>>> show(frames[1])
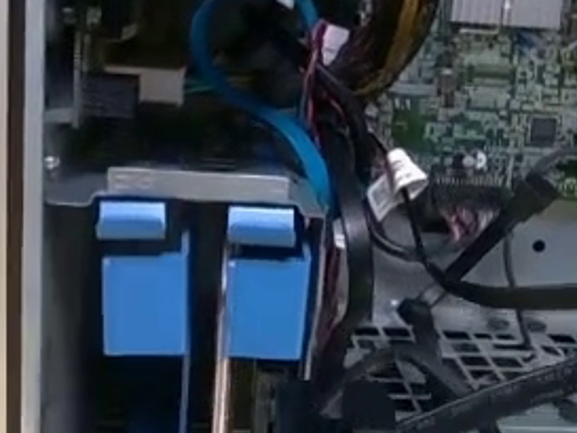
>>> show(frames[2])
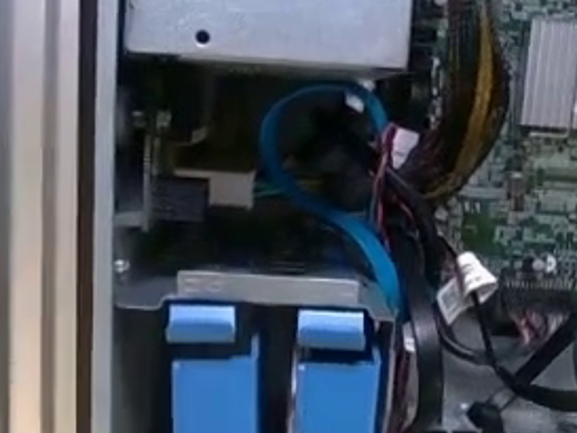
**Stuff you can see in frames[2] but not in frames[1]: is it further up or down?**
Up.

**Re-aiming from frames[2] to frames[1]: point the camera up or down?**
Down.

